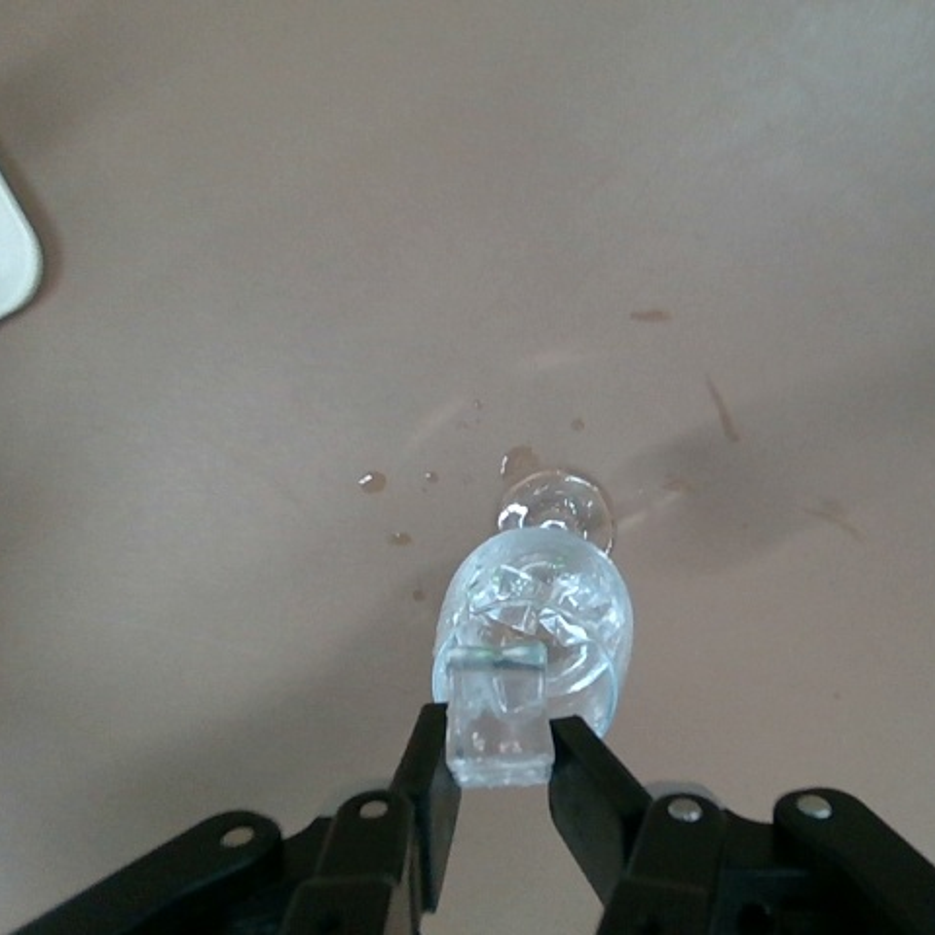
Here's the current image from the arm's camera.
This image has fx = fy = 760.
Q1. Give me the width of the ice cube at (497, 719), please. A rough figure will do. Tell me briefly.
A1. Around 20 mm across.

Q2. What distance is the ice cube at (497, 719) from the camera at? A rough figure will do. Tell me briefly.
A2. 144 mm, roughly.

